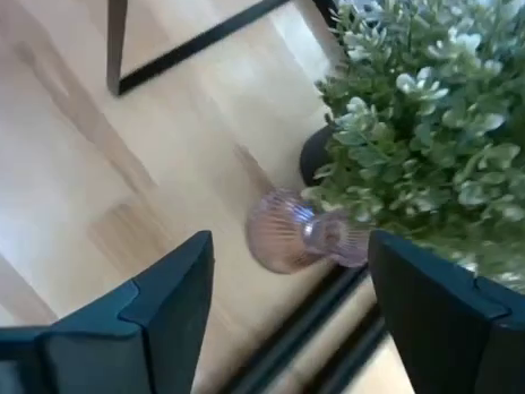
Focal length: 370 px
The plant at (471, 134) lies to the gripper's right.
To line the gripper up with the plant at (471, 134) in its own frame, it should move 0.07 m to the right and 0.03 m up.
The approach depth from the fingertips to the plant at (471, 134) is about 0.04 m.
